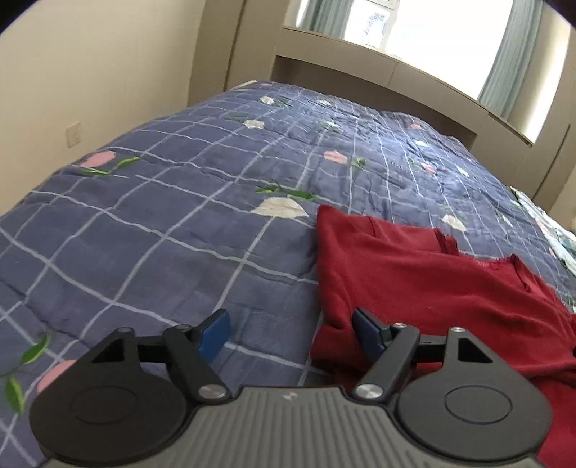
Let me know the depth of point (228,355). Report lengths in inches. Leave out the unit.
5.6
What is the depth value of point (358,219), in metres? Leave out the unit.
0.269
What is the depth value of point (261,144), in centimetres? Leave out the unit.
37.4
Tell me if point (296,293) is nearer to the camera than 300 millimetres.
Yes.
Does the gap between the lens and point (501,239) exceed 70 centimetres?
No.
